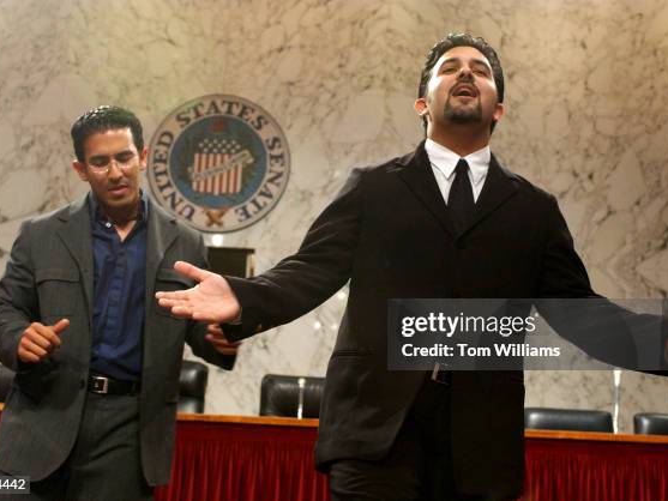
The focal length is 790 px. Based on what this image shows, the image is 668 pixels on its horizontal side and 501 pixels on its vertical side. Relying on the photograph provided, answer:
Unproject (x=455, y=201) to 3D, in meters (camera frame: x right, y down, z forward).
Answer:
(0.28, -0.11, 1.81)

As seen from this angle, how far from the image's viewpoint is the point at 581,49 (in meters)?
6.09

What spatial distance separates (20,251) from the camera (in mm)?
2370

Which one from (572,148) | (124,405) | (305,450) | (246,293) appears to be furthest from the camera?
(572,148)

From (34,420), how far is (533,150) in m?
4.66

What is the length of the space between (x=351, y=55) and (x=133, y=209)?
3.98 metres

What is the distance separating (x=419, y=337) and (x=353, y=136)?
4.52 m

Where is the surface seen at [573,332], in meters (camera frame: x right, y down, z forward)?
(0.56, 0.19, 1.84)

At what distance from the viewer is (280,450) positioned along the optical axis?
354 cm

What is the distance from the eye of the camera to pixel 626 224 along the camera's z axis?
19.3 ft

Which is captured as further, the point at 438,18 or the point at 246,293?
the point at 438,18

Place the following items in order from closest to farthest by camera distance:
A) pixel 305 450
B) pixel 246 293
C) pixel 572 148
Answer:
pixel 246 293
pixel 305 450
pixel 572 148

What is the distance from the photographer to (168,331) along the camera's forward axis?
7.66 feet

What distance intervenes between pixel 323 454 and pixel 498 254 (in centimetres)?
58

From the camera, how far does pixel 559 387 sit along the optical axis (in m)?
5.75

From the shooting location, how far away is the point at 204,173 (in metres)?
6.07

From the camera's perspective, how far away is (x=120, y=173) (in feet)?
8.19

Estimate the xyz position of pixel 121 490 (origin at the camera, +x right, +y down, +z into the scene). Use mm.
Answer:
(-586, 664, 2161)

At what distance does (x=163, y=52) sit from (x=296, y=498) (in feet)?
13.2

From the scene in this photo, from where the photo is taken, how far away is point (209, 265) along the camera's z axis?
8.69ft

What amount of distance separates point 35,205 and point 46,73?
1.06 m

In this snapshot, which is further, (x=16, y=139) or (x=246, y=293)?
(x=16, y=139)

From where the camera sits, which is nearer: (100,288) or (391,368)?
(391,368)
